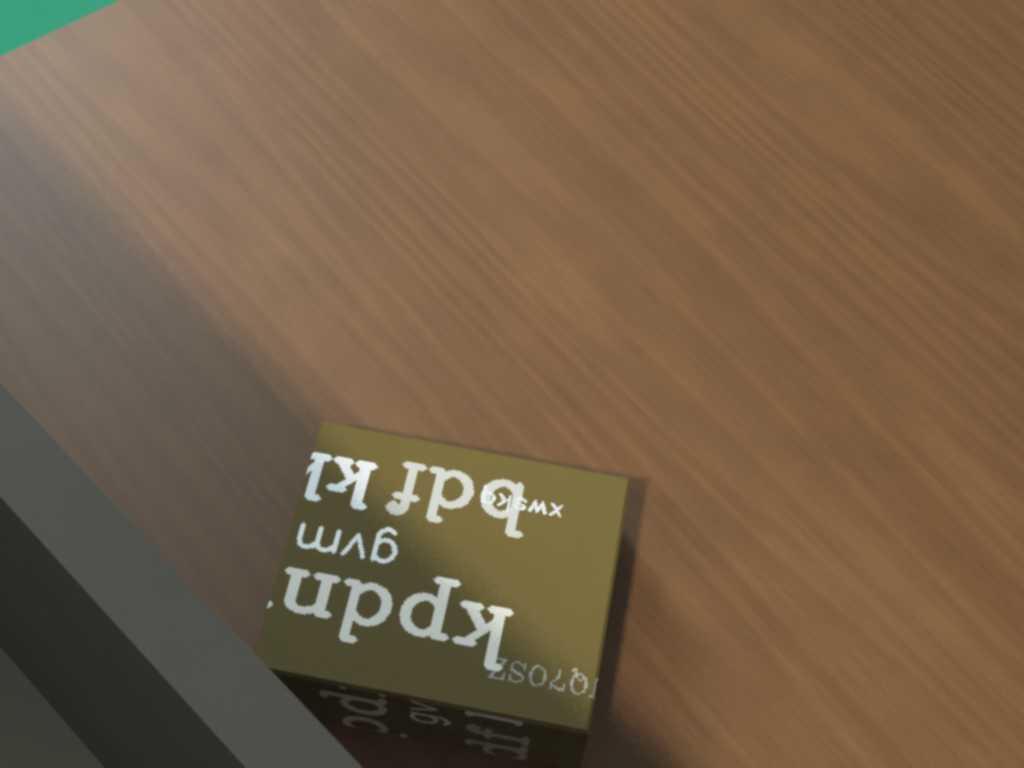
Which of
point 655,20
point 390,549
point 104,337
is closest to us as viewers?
point 390,549

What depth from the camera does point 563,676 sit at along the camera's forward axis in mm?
381

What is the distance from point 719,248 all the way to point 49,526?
0.947 feet

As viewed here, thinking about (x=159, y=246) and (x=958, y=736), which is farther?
(x=159, y=246)

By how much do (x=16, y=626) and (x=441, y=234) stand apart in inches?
7.59

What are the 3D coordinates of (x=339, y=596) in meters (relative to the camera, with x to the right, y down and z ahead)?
(-0.042, 0.052, 0.390)

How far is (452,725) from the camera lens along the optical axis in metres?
0.39

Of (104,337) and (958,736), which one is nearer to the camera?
(958,736)

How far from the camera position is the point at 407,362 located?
18.11 inches

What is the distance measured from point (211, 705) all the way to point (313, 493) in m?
0.18

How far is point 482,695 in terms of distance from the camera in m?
0.38

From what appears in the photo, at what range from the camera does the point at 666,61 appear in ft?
1.73

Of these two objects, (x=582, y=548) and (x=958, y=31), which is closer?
(x=582, y=548)

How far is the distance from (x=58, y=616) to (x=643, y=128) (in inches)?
11.48

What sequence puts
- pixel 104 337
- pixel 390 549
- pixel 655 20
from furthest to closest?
1. pixel 655 20
2. pixel 104 337
3. pixel 390 549

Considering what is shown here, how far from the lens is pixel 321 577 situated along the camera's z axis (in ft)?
1.29

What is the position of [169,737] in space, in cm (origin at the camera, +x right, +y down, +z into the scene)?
(-5.6, 5.8, 26.2)

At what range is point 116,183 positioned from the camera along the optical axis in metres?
0.49

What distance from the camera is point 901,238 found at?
49.3 cm

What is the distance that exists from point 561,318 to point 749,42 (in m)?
0.13

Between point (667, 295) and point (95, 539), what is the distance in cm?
26.7

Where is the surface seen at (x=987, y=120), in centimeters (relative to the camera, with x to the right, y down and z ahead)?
(15.5, -8.6, 52.1)

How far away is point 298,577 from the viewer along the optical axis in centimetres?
39.2
